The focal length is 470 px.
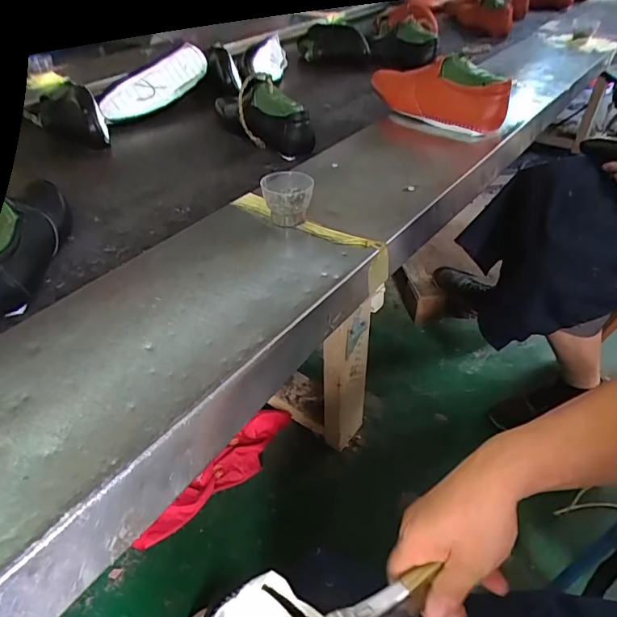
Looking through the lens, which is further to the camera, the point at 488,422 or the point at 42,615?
the point at 488,422

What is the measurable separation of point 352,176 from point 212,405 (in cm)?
46.7

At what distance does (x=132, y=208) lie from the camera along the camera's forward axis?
0.713 metres

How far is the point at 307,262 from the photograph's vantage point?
528mm

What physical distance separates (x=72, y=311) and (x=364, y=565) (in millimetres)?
825

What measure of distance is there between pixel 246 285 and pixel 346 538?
75.9 cm

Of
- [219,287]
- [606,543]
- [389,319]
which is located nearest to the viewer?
[219,287]

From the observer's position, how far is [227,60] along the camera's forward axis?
1057 mm

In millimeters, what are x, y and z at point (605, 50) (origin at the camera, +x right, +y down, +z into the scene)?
(854, -742, 1352)

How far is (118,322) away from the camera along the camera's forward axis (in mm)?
459

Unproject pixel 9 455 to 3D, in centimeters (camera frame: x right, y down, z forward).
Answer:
(-22.7, 11.1, 35.6)

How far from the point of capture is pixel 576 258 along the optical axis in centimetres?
90.2

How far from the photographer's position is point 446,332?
145.8 centimetres

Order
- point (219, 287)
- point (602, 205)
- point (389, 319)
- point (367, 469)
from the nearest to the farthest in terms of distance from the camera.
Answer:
point (219, 287)
point (602, 205)
point (367, 469)
point (389, 319)

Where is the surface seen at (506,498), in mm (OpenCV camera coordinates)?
(143, 137, 339)

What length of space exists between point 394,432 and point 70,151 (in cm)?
95.9

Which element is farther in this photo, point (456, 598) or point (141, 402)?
point (141, 402)

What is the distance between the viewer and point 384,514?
41.56 inches

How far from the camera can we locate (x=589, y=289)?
0.885 m

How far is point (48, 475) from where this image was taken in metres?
0.346

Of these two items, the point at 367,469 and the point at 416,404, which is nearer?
the point at 367,469

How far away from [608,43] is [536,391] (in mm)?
1048

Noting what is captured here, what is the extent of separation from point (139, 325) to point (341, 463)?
78.3cm
